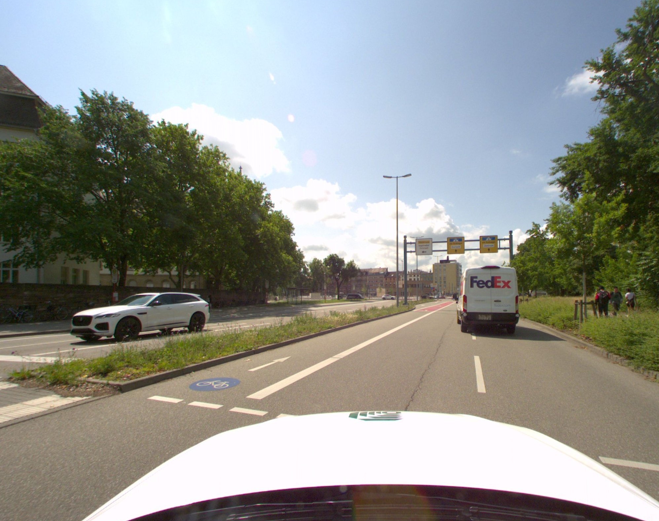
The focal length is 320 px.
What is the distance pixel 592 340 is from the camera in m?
6.99

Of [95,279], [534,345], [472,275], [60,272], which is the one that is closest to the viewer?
[534,345]

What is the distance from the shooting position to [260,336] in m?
9.56

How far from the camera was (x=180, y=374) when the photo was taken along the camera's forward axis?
5.88m

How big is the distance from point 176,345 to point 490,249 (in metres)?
30.5

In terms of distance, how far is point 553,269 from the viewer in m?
48.8

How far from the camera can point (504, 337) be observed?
10085mm

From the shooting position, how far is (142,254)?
2852cm

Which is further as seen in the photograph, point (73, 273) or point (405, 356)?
point (73, 273)

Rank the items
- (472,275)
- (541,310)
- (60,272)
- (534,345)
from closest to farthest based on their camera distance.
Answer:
1. (534,345)
2. (472,275)
3. (541,310)
4. (60,272)

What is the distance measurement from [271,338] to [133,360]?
3389 millimetres

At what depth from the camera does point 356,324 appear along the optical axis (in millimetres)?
14269

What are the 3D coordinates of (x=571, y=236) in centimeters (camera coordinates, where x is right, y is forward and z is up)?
(918, 1114, 93)

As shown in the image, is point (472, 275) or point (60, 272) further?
point (60, 272)

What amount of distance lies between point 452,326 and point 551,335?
4028 millimetres

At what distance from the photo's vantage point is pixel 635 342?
5.78 metres

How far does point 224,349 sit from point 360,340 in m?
3.97

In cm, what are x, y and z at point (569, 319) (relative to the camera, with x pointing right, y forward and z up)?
(973, 1165, -233)

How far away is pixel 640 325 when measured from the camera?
6.00 m

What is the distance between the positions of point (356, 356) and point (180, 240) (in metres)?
23.0

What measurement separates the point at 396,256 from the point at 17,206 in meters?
25.7

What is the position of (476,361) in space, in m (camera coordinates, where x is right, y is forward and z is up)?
(3.20, 6.42, -2.15)
